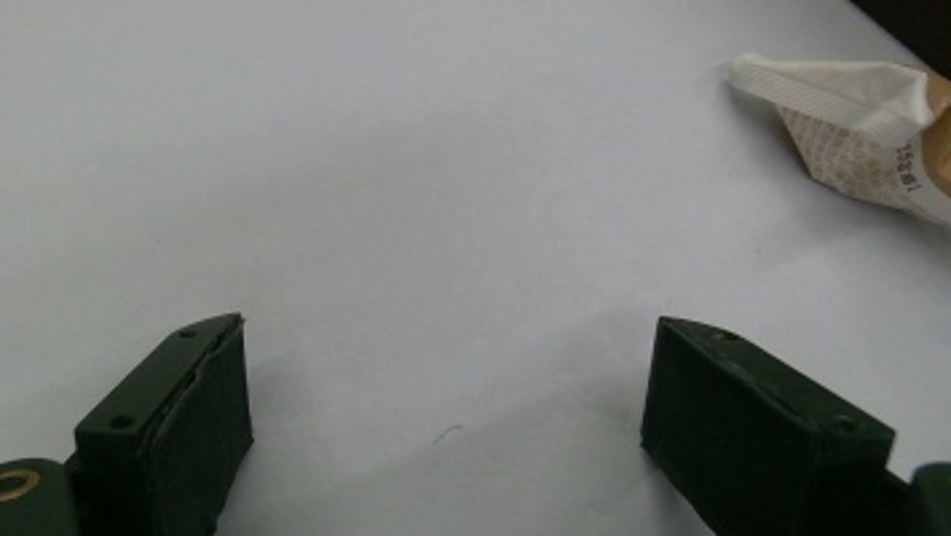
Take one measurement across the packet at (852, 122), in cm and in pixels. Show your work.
Physical span ~ 2.5 cm
Endpoints: (836, 189), (868, 61)
Apparent span = sqrt((868 - 836)**2 + (189 - 61)**2) = 132 px
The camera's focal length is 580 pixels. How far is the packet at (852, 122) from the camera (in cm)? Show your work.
Depth = focal length * physical span / apparent span = 580 * 2.5 / 132 = 11.0 cm
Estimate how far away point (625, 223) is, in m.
0.121
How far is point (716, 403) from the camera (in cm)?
7.5
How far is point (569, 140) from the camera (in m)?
0.130
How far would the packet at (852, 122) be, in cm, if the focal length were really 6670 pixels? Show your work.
Depth = focal length * physical span / apparent span = 6670 * 2.5 / 132 = 126.3 cm
